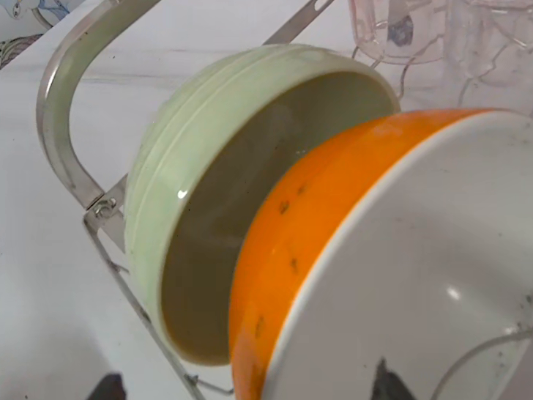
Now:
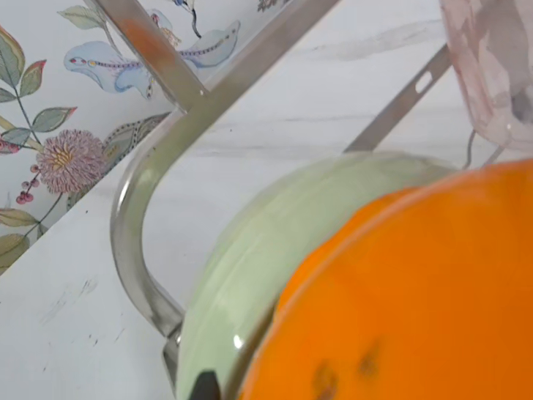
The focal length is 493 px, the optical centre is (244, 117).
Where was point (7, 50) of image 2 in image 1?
out of view
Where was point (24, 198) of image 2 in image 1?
out of view
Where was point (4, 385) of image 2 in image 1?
out of view
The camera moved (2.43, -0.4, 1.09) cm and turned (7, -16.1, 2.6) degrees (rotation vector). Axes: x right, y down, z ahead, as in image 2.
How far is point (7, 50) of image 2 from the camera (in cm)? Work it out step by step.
In image 1: out of view, so can't triangulate
Depth by eye ~ 61.0 cm
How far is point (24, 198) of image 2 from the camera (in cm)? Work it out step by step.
In image 1: out of view, so can't triangulate
Depth by eye ~ 65.9 cm
